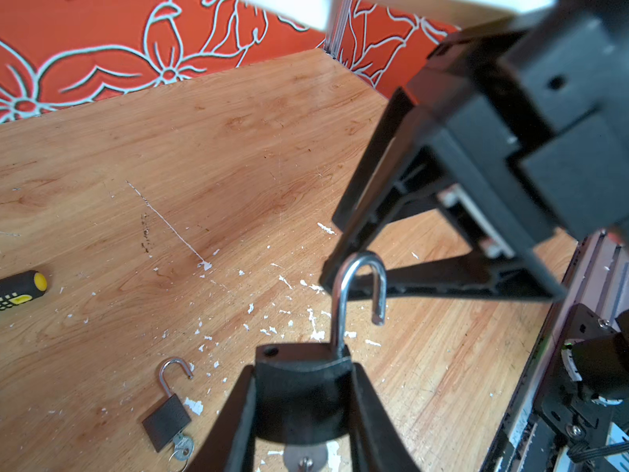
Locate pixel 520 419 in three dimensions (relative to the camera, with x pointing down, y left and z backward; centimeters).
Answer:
(19.8, -23.5, -32.5)

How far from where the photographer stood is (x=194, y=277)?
318 millimetres

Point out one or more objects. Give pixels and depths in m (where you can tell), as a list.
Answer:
- black padlock [300,404]: 0.084 m
- key [305,460]

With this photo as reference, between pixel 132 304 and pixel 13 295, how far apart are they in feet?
0.331

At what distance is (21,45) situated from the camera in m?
0.347

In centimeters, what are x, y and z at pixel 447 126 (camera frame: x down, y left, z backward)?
(-2.7, -3.5, -7.1)

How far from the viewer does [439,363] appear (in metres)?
0.334

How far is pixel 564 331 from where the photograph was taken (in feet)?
1.307

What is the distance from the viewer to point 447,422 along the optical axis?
30.2 centimetres

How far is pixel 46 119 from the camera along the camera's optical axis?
0.386 meters

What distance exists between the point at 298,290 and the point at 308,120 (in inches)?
13.29

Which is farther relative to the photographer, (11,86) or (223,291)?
(11,86)

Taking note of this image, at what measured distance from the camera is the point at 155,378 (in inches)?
10.19

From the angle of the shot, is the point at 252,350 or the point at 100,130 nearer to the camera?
the point at 252,350

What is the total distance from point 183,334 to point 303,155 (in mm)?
326

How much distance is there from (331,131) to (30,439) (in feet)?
1.795

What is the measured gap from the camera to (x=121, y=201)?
0.346 metres

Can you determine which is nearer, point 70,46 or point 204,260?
point 204,260
